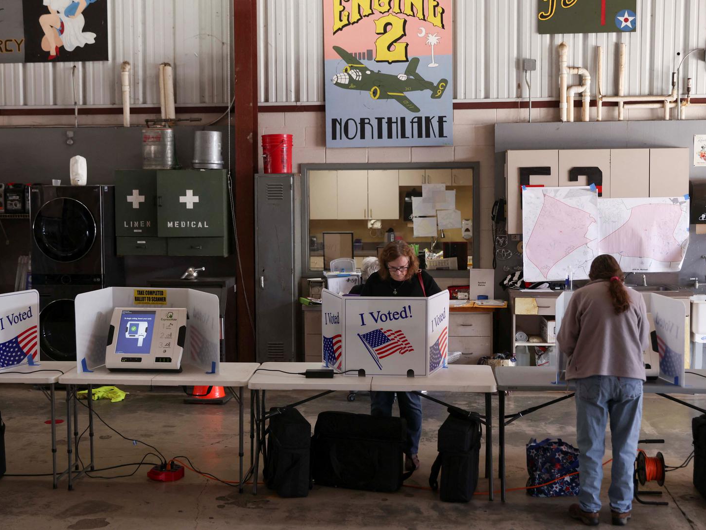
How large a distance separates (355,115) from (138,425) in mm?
3318

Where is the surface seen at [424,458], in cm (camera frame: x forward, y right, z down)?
(477, 46, 124)

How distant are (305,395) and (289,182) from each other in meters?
1.85

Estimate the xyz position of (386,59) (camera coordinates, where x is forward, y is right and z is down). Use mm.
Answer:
(6828, 309, -1890)

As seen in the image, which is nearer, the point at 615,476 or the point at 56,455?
the point at 615,476

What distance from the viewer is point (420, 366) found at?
4.12m

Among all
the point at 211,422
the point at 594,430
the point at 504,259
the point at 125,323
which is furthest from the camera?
the point at 504,259

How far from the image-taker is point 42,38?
7286 millimetres

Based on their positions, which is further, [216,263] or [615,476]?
[216,263]

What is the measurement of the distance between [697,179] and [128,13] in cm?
551

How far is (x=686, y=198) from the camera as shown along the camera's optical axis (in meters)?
6.34

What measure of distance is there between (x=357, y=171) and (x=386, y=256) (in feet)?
8.80

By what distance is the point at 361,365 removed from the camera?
4136 mm

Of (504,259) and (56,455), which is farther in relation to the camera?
(504,259)

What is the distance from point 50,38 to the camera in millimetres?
7281

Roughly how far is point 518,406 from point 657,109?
2.97m

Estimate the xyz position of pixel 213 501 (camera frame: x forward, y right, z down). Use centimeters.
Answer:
(413, -77, 131)

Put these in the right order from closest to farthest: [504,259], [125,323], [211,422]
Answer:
1. [125,323]
2. [211,422]
3. [504,259]

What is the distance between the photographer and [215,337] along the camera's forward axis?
4.16 m

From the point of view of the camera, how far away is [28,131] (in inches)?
284

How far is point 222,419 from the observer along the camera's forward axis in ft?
18.7

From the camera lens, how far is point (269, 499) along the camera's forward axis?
4.14 metres

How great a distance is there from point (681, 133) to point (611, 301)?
3560mm
